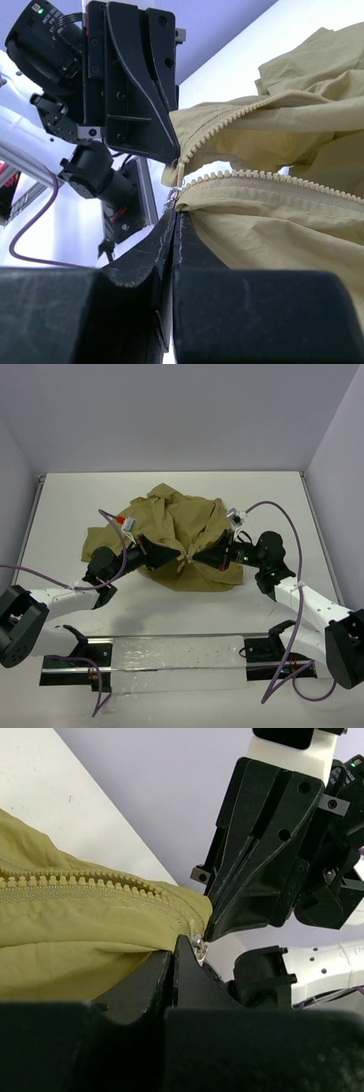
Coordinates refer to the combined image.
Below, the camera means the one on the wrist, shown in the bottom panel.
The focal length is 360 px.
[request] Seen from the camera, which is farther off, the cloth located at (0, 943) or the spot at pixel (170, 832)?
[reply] Between the cloth located at (0, 943) and the spot at pixel (170, 832), the object deeper in the scene is the spot at pixel (170, 832).
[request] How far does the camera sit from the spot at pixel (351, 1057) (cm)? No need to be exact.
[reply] The spot at pixel (351, 1057) appears at a camera distance of 3 cm.
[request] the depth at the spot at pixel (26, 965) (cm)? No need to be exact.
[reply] From where the picture was taken, the spot at pixel (26, 965) is about 13 cm away.
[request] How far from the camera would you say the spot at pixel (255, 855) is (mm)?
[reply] In this image, the depth of the spot at pixel (255, 855) is roughly 214 mm.
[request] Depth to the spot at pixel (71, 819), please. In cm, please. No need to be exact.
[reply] The z-distance from the camera to the spot at pixel (71, 819) is 54 cm.
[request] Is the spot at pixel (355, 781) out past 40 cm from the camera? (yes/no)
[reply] No.
